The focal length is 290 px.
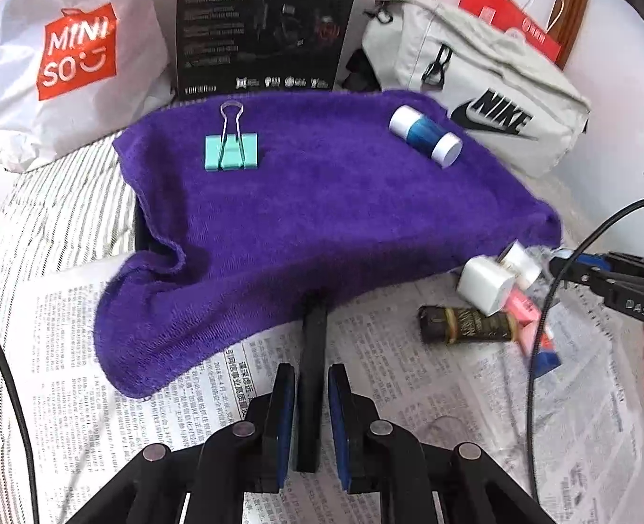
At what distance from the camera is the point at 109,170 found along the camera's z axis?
20.7cm

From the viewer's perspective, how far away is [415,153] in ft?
0.92

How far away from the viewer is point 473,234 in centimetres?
16.8

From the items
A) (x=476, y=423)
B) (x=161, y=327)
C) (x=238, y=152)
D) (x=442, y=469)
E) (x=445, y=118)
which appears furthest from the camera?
(x=445, y=118)

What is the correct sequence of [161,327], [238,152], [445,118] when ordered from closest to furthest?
[161,327] < [238,152] < [445,118]

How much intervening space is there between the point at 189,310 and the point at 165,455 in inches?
2.42

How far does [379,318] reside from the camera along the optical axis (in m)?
0.16

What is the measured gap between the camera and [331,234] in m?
0.19

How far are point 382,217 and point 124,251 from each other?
179mm

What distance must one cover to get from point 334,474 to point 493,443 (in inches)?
3.68

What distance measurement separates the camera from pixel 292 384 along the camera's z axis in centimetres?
10.5

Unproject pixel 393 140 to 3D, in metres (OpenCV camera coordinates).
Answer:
(0.077, -0.133, 0.290)

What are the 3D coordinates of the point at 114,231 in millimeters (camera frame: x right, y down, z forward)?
(-147, -27, 168)

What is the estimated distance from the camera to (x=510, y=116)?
0.989ft

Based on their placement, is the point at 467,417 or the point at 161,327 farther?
the point at 467,417

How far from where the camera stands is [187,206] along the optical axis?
0.18 metres

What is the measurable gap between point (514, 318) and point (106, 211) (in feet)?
1.02

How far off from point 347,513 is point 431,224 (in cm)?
19.8

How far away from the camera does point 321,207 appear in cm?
20.0

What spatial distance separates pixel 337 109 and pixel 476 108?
7.70 inches

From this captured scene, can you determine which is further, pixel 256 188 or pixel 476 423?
pixel 256 188

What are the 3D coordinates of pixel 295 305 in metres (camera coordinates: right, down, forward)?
(-0.013, 0.021, 0.138)

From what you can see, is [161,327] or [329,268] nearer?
[161,327]
